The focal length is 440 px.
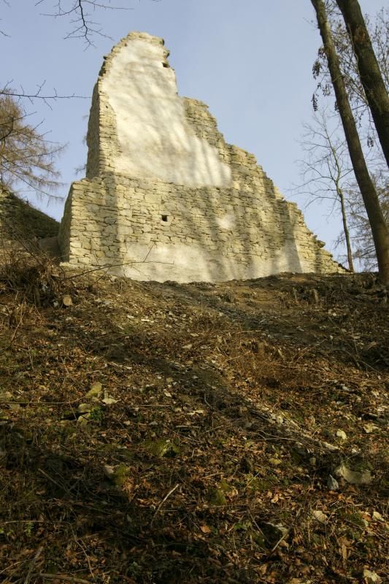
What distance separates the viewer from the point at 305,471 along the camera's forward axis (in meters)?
3.65

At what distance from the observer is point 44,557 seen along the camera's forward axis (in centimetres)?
265

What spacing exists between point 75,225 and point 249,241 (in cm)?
447

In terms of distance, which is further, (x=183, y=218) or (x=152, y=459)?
(x=183, y=218)

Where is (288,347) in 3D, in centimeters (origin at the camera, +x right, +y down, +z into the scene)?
(127, 74, 595)

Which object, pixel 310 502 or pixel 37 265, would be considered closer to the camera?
pixel 310 502

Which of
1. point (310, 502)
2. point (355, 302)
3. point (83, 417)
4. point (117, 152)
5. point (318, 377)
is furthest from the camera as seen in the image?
point (117, 152)

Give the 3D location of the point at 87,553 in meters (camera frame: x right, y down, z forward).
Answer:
(-0.66, 1.62, 2.73)

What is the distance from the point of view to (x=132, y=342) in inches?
215

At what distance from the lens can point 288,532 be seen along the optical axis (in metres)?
3.00

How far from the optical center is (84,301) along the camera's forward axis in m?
6.55

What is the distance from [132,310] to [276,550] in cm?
427

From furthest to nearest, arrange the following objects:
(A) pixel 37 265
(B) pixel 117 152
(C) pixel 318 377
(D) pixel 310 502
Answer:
(B) pixel 117 152 > (A) pixel 37 265 > (C) pixel 318 377 > (D) pixel 310 502

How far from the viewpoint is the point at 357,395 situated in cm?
489

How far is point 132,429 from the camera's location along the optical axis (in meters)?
3.95

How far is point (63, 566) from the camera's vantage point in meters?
2.62

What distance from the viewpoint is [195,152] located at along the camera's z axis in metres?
12.1

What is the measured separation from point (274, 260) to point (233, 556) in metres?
9.42

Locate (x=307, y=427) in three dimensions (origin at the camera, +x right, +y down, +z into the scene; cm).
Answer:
(110, 132, 430)

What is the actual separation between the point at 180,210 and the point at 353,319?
5.56 meters

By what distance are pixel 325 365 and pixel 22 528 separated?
3.90 m

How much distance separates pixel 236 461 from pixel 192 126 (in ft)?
34.8

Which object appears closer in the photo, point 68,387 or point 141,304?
point 68,387
